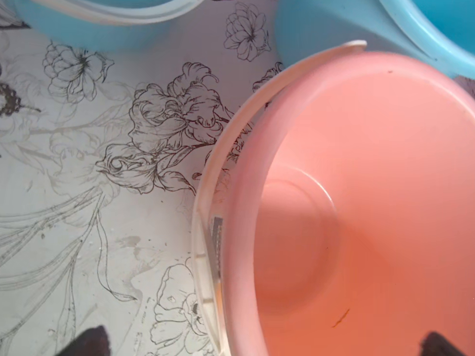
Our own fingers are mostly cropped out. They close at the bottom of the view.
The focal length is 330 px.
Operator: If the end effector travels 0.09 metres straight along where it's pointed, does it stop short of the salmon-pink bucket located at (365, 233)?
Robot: yes
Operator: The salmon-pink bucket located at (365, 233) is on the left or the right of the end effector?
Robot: right
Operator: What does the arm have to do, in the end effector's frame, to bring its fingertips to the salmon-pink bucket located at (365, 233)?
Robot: 0.094 metres right, 0.103 metres down, 0.181 metres forward
